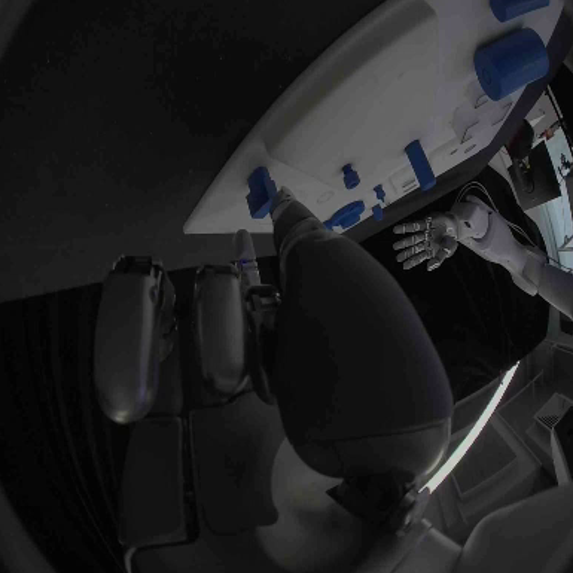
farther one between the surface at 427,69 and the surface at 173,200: surface at 173,200
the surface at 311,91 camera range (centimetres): 8.2
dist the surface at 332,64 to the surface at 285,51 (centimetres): 2.5
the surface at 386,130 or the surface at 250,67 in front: surface at 250,67
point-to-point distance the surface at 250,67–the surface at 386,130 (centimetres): 10.5
